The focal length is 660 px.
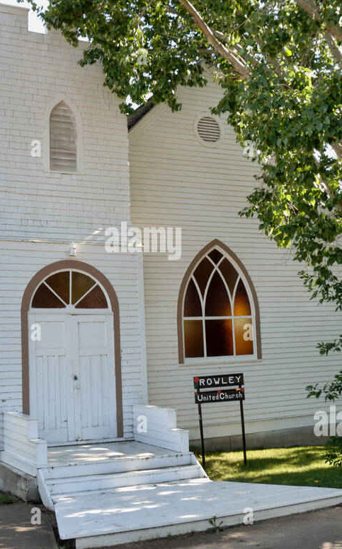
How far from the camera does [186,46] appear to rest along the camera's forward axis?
1355cm

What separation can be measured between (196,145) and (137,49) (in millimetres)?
3468

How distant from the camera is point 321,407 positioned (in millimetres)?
17134

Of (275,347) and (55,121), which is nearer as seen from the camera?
(55,121)

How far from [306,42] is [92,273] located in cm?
575

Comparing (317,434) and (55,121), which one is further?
(317,434)

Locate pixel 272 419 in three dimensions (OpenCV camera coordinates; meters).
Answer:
(2.45, 3.50, 16.00)

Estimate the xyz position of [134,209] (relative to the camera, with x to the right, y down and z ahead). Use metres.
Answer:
(-0.81, -1.46, 14.66)

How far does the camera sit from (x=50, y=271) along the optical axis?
12166 millimetres

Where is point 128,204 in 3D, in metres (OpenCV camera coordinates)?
(-0.87, -1.44, 13.44)

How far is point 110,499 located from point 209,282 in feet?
23.8

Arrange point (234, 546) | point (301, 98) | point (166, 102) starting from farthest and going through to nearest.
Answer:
point (166, 102) > point (301, 98) > point (234, 546)

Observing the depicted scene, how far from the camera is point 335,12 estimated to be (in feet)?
37.1

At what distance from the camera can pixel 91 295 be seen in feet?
41.4

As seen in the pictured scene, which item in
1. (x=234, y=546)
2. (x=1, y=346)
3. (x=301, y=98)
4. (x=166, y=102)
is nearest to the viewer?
(x=234, y=546)

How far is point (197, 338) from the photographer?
597 inches

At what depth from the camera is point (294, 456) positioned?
573 inches

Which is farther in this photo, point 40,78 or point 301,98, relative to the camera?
point 40,78

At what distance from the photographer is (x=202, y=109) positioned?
16.0 meters

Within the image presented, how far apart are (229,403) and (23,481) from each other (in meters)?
6.26

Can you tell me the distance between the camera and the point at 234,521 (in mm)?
8741

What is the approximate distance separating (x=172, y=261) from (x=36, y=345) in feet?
14.0

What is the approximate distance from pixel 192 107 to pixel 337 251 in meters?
6.63
